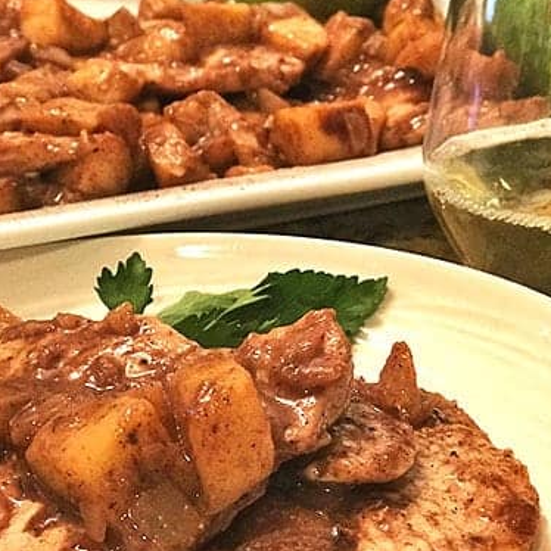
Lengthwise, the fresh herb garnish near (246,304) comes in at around 8.0 centimeters.
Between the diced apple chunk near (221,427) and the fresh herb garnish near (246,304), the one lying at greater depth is the fresh herb garnish.
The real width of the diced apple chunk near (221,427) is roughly 1.9 centimeters.
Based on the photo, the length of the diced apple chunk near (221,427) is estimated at 3.3 centimeters.
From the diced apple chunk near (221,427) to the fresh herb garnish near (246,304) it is 13.7 centimeters.
